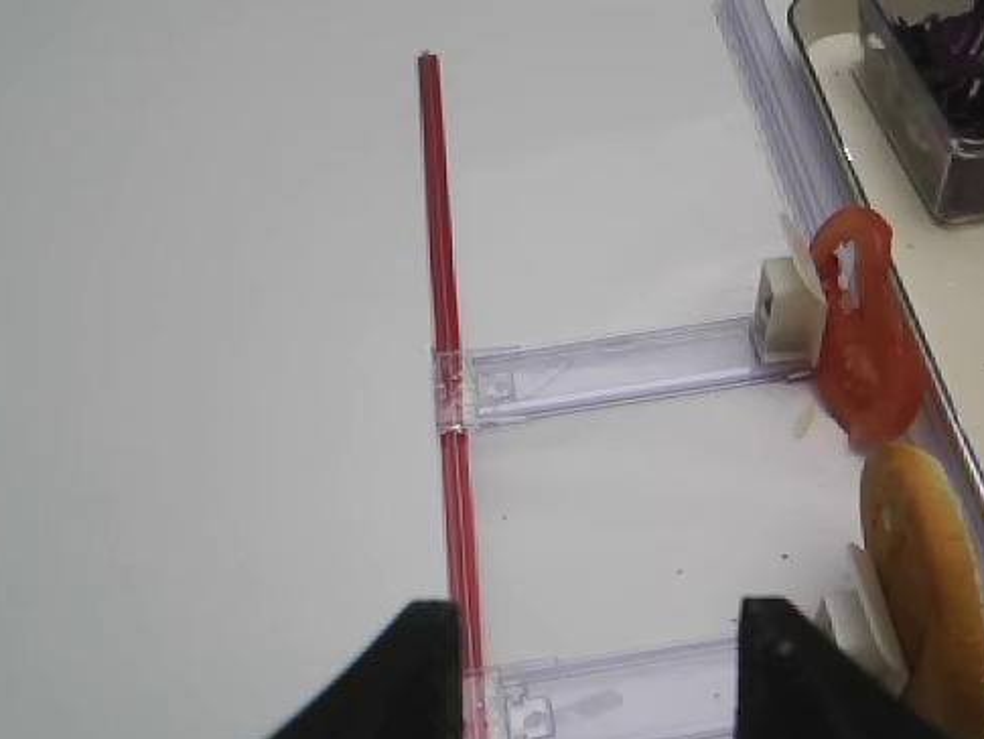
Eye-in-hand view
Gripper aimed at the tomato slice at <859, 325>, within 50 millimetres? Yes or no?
No
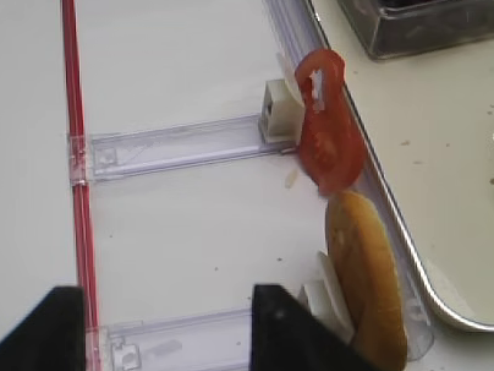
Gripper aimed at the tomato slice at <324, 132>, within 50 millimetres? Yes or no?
No
